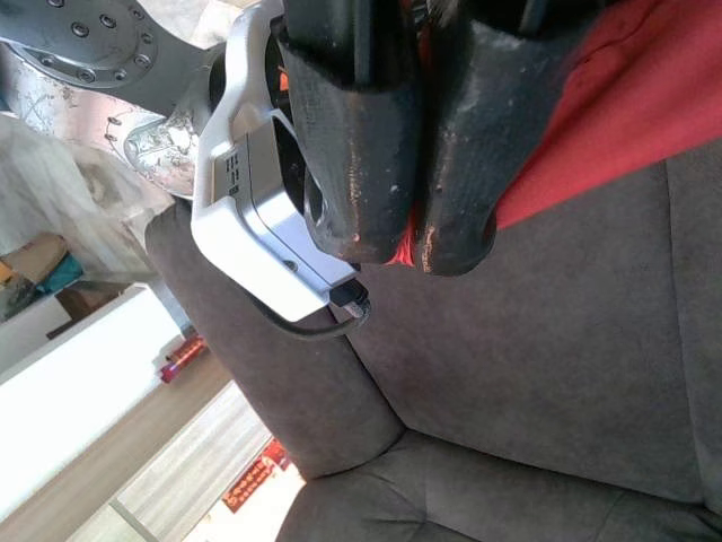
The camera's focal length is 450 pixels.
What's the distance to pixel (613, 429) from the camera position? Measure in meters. 0.521 m
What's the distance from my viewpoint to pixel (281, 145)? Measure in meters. 0.119 m
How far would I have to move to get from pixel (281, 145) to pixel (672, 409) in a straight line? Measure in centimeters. 52.0 cm
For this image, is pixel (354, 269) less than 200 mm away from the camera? yes
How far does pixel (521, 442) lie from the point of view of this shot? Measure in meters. 0.631 m
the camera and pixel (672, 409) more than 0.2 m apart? yes
